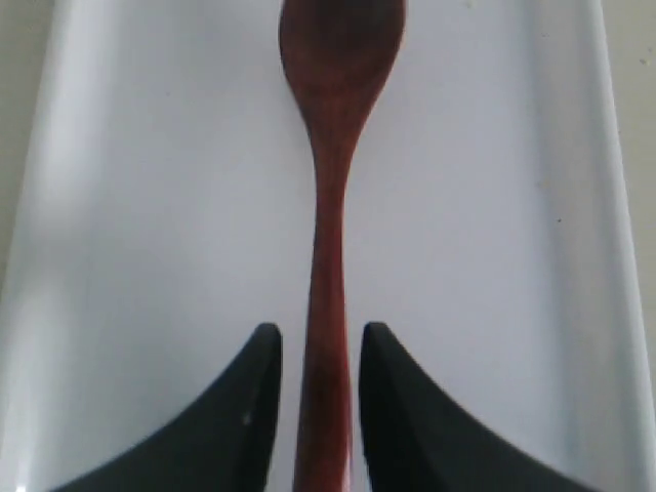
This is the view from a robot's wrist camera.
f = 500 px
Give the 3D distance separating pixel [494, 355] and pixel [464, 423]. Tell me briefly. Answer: I get 9.6 centimeters.
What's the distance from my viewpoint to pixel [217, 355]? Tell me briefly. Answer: About 15.8 centimeters.
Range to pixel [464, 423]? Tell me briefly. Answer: That's 7.7 centimeters.
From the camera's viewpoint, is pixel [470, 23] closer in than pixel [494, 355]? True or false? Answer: false
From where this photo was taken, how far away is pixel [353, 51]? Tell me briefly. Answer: It's roughly 16.3 centimeters from the lens.
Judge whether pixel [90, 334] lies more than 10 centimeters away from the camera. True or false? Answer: true
